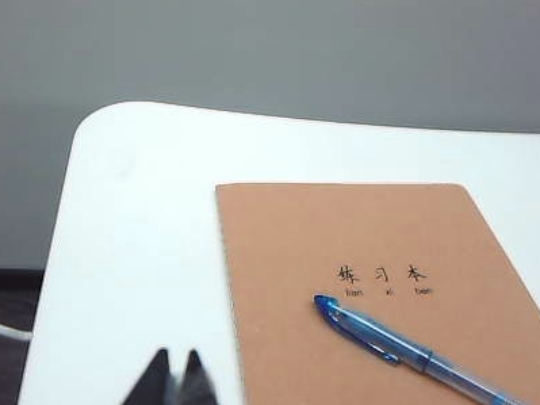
(1) Determine if the pen @ (440, 371) is positioned left of the end effector.
Solution: No
(2) how much left or right till im lined up with the notebook @ (332, 344)
Solution: 5.9 cm right
(3) How far forward of the tool tip is the pen @ (440, 371), along the tool axis?
Solution: About 15.1 cm
